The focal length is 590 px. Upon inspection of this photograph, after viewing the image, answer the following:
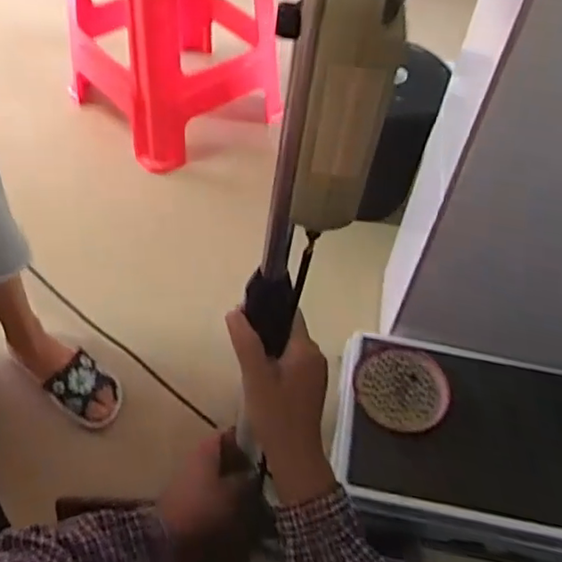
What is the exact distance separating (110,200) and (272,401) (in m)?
1.778

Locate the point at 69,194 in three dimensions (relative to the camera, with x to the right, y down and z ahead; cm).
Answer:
(-74.2, -30.4, 206.8)

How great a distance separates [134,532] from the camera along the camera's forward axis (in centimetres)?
48.4

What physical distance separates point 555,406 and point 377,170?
1.785 ft

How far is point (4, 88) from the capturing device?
6.245 ft

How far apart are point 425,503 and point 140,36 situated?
0.965m

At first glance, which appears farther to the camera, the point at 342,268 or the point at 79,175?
the point at 79,175

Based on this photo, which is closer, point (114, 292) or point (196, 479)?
point (196, 479)

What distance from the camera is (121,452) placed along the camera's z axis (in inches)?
37.35

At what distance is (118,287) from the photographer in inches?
85.34

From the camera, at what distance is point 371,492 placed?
852 mm

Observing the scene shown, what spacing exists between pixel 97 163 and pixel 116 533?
5.677ft

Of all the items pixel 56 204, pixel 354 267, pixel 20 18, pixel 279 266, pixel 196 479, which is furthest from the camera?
pixel 56 204

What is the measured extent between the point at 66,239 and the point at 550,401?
1.726 m

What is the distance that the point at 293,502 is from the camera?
0.412 metres

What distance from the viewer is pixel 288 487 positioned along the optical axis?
1.373 ft

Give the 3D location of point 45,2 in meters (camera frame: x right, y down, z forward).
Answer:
(-0.745, -0.884, 1.856)

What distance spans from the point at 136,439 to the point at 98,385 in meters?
0.107

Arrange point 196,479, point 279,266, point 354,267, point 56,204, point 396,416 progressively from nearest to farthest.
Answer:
1. point 279,266
2. point 196,479
3. point 396,416
4. point 354,267
5. point 56,204

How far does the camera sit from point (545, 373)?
953 millimetres

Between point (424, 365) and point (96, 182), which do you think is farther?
point (96, 182)

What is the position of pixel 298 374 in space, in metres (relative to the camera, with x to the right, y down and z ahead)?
(0.013, 0.070, 0.443)

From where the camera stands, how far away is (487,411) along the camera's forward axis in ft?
3.185
